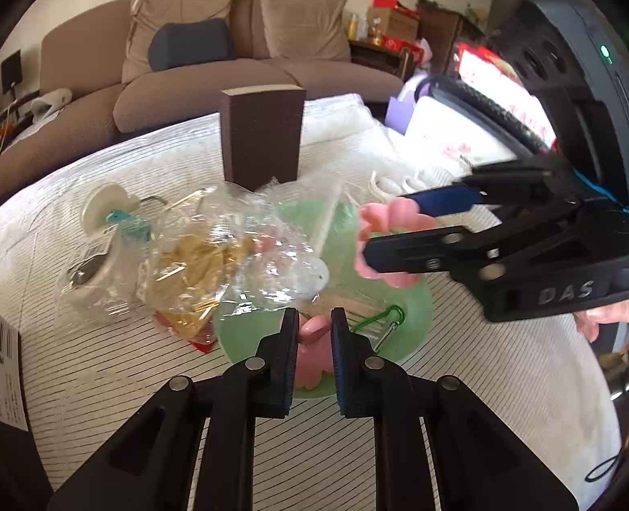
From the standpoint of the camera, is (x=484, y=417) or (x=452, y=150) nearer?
(x=484, y=417)

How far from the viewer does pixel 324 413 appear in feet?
0.377

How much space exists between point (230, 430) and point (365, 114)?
1.274 feet

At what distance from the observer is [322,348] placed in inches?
4.38

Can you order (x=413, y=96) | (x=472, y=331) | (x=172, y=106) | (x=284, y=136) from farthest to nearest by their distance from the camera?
(x=172, y=106), (x=413, y=96), (x=284, y=136), (x=472, y=331)

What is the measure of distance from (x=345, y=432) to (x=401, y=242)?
103 mm

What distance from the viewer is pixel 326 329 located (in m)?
0.108

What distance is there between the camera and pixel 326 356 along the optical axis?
0.369 ft

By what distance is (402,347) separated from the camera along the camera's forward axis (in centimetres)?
13.3

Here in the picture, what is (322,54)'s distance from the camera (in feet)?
3.413

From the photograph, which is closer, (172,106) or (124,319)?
(124,319)

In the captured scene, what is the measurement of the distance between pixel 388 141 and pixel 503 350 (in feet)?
0.975

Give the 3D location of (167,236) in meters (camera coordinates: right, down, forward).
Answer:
(-0.076, -0.009, 0.113)

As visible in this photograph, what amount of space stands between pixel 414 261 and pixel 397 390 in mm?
59

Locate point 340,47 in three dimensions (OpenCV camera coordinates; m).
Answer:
(0.149, -1.190, 1.059)

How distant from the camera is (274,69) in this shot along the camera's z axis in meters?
0.747

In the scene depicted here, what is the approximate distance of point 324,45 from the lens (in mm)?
1012

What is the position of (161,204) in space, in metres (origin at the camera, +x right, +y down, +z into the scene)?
(-0.140, -0.047, 0.195)

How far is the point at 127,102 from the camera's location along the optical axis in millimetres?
490

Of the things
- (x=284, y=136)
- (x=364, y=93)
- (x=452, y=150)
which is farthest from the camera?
(x=364, y=93)

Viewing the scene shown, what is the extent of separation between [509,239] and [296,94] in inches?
7.25

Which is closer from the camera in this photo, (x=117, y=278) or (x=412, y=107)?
(x=117, y=278)

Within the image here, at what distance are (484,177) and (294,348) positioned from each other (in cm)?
14.0
